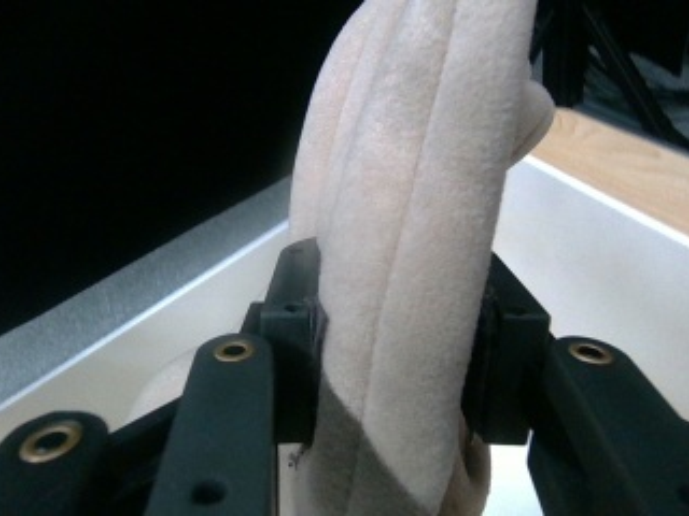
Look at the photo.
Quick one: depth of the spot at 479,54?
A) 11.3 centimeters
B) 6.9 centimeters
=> B) 6.9 centimeters
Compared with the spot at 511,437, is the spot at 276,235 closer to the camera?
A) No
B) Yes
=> A) No
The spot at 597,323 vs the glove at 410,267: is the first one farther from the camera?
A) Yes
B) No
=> A) Yes
